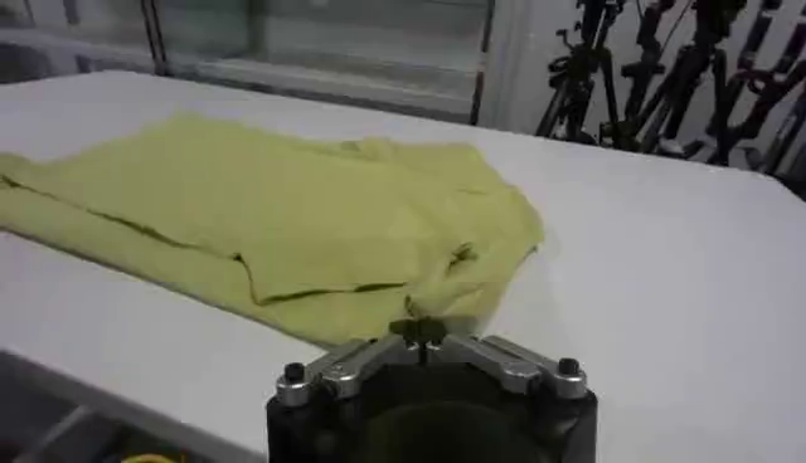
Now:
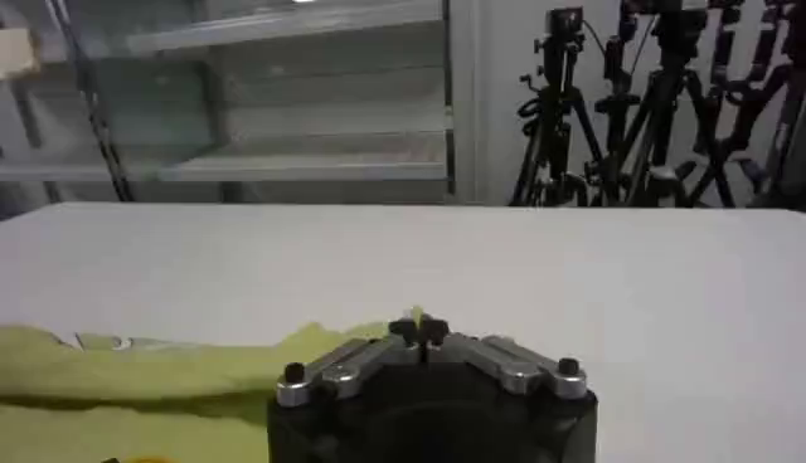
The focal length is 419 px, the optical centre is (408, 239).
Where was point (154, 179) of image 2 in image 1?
[193, 70]
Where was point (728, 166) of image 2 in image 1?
[733, 152]
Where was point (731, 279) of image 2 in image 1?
[690, 210]
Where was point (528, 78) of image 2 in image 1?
[564, 33]
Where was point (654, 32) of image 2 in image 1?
[694, 5]
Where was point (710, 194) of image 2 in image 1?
hidden
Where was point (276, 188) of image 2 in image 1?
hidden
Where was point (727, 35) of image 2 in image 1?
[764, 21]
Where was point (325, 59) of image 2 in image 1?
out of view
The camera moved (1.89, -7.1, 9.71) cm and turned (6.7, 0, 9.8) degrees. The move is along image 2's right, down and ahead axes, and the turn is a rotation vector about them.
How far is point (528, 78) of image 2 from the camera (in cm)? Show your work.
Same point in image 1: (564, 33)
Lens distortion: small
Without the rotation = (564, 33) rotated by (-6.7, 0, -9.8) degrees = (525, 69)
Parallax in y = 69 - 78 = -9 px, too small to triangulate
Depth: about 110.6 cm
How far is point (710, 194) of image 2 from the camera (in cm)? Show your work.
Same point in image 1: hidden, so can't triangulate
Depth: about 115.7 cm
